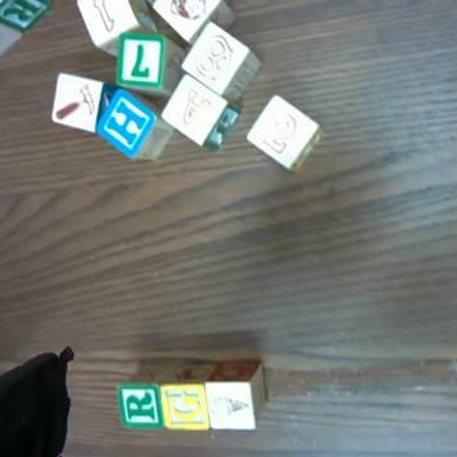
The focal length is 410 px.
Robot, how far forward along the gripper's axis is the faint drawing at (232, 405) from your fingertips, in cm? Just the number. 11.1
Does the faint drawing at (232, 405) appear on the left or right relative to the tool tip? left
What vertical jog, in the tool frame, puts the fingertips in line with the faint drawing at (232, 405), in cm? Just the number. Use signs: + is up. -13.3
